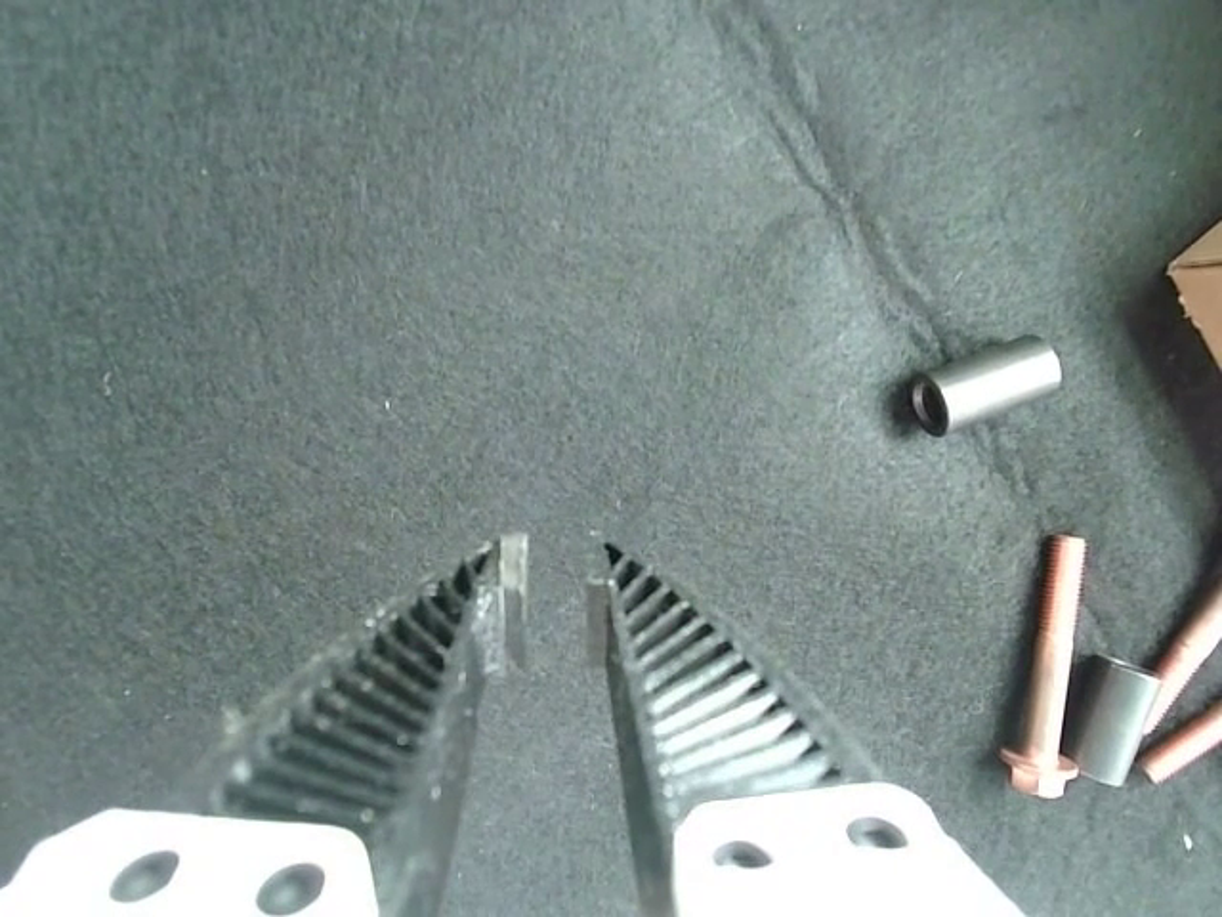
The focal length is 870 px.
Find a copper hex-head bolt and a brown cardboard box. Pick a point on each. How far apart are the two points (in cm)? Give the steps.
Copper hex-head bolt: at (1041, 772), depth ≈ 22.7 cm
Brown cardboard box: at (1194, 272), depth ≈ 21.9 cm
Difference across the image ≈ 13.3 cm
Depth difference = 22.7 - 21.9 = 0.8 cm
Distance = sqrt(difference across the image^2 + depth difference^2) = sqrt(13.3^2 + 0.8^2) = 13.3 cm
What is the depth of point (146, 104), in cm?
19.3
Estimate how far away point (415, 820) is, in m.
0.083
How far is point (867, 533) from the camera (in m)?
0.227
